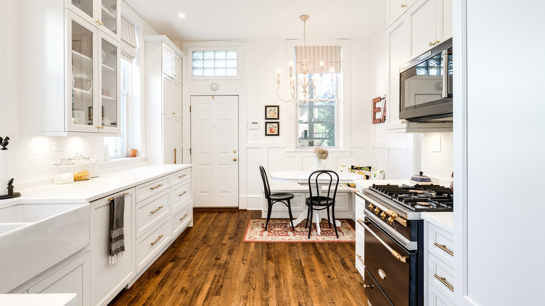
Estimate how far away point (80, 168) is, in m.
2.543
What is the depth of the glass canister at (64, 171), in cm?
240.0
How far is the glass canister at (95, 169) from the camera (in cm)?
268.8
